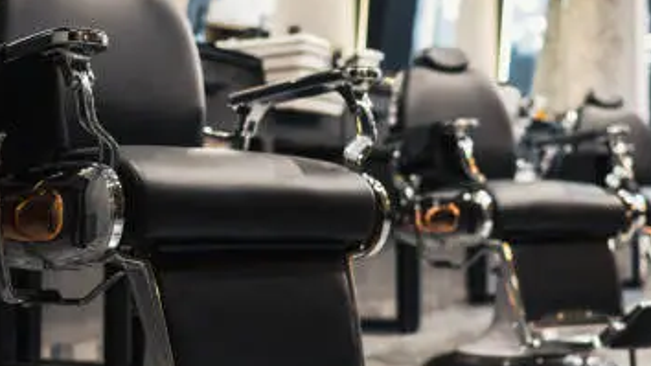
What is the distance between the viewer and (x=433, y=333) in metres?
4.23

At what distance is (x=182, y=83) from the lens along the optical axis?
81.7 inches

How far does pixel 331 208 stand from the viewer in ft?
5.35

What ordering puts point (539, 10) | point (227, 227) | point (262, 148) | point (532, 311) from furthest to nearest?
point (539, 10)
point (262, 148)
point (532, 311)
point (227, 227)

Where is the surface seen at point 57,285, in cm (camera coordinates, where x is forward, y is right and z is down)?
(332, -81, 31)

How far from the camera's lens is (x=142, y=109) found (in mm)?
2016

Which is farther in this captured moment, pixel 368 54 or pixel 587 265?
pixel 368 54

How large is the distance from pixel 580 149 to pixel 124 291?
1989 mm

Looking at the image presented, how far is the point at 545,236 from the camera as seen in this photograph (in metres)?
3.02

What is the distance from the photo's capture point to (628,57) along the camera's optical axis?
7.33 metres

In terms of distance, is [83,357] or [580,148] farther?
[580,148]

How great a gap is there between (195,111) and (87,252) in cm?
60

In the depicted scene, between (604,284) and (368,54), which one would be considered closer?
(604,284)

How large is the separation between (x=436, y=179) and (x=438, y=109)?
26 cm

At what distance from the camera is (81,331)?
11.3 ft

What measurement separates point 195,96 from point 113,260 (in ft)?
1.92

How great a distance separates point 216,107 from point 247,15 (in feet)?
3.74

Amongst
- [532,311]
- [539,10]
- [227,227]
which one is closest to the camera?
[227,227]

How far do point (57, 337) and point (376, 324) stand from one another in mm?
1490

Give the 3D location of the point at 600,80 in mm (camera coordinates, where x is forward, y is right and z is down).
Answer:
(7124, 1825, -684)

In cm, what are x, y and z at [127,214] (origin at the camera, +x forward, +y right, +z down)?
(151, -27, 4)

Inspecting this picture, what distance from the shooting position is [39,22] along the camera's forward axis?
193cm

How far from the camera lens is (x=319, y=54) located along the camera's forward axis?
11.9ft
